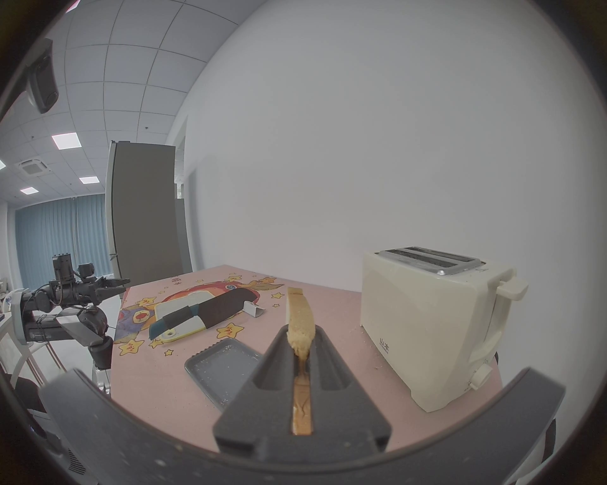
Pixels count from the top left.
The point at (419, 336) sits 14 centimetres from the camera.
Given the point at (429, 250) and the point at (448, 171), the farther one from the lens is the point at (448, 171).
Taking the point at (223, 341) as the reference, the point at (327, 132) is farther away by 20 centimetres.
